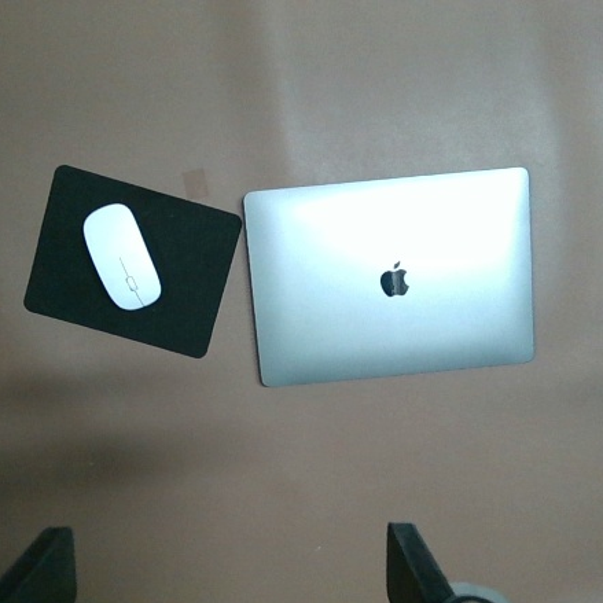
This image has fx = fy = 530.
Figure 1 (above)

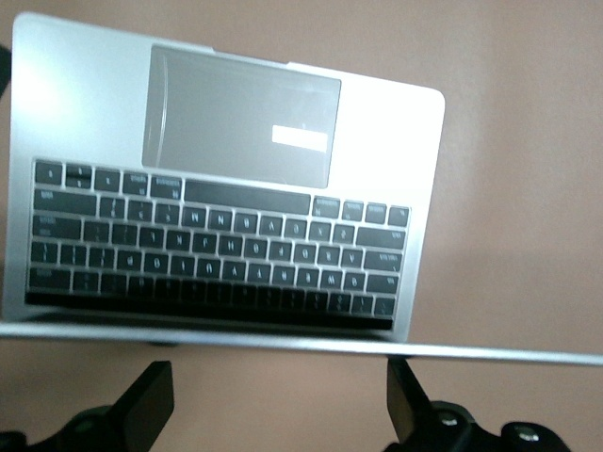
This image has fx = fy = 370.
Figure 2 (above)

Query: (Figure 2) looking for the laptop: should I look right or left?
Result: left
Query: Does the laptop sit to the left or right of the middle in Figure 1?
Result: right
